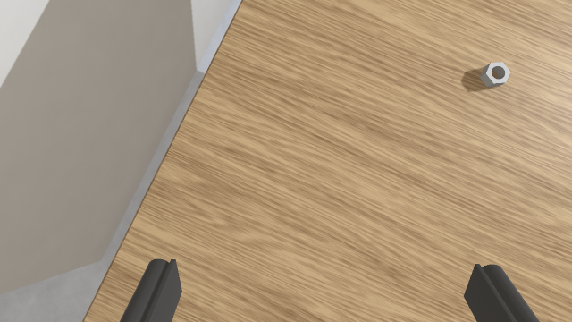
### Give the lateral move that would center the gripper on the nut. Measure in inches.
5.8 inches to the right

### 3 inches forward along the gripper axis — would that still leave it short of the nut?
yep

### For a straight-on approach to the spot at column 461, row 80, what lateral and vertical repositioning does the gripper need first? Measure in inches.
4.7 inches to the right, then 0.4 inches up

